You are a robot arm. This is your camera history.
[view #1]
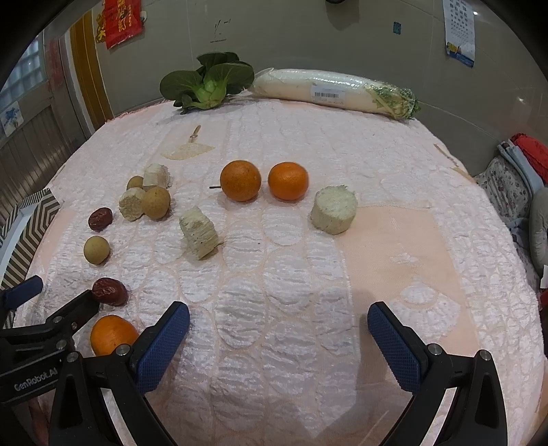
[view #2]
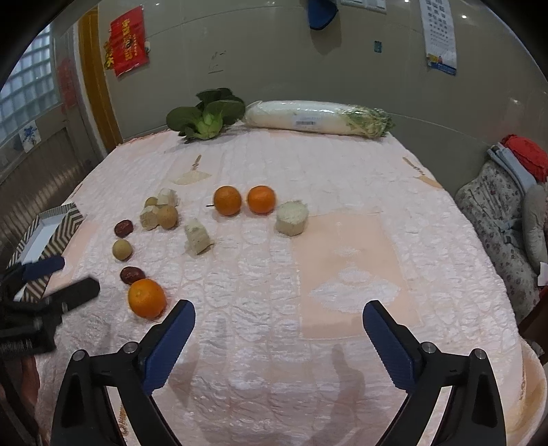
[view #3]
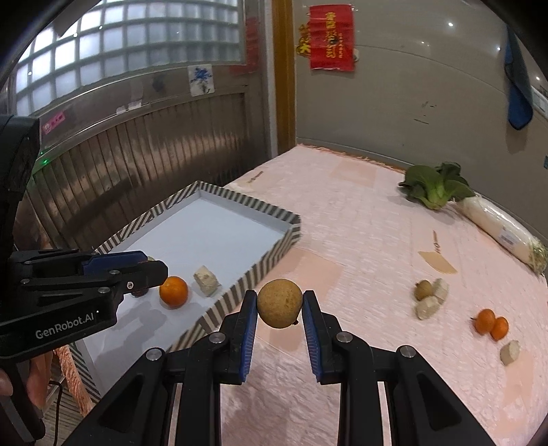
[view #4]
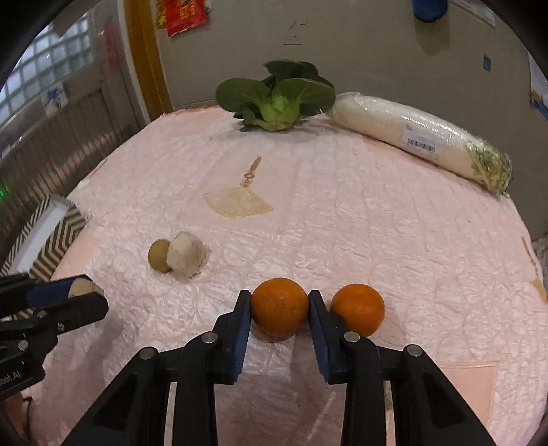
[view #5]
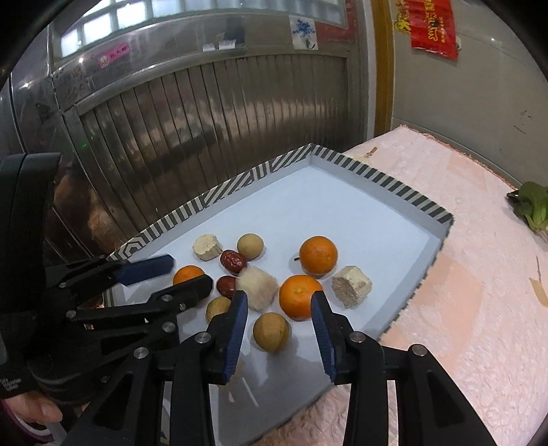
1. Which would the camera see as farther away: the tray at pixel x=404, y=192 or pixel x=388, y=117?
pixel x=388, y=117
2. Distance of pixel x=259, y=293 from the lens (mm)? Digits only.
154
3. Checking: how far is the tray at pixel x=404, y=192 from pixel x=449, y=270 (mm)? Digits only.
102
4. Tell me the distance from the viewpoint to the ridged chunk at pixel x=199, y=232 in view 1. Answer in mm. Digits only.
122
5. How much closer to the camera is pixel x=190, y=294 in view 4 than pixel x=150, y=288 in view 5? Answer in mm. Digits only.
55
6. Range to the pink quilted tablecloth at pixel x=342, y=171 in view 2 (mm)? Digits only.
290
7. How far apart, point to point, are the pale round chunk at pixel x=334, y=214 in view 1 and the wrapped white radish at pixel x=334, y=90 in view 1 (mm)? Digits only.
288
